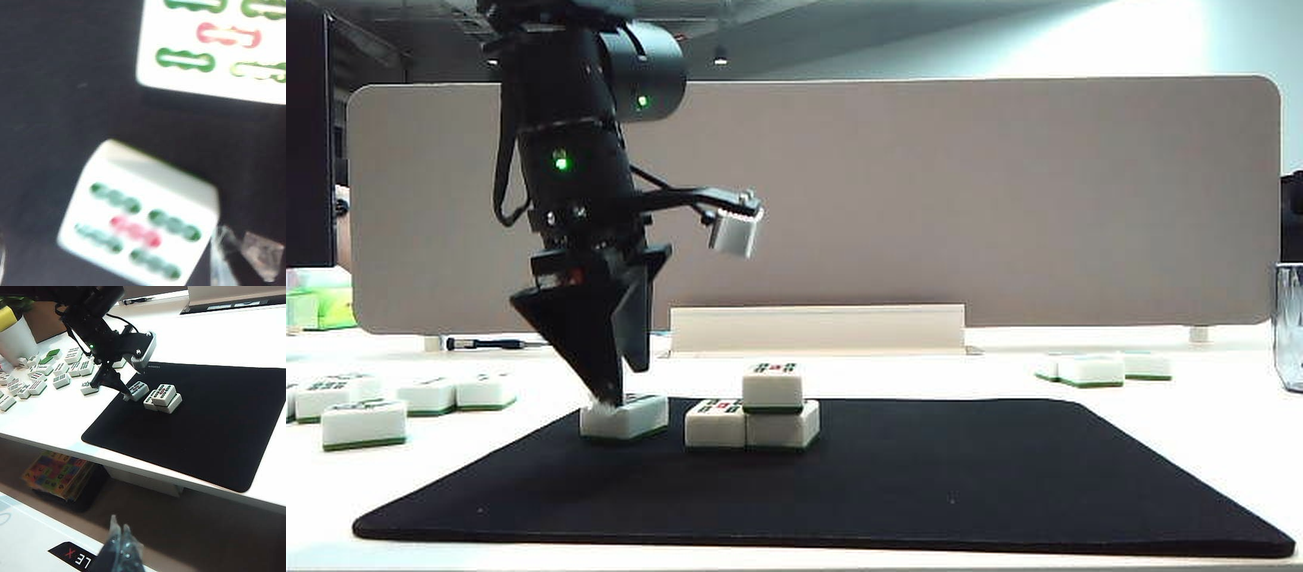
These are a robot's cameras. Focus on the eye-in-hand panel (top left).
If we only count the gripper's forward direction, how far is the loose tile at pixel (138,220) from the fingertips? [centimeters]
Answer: 1.3
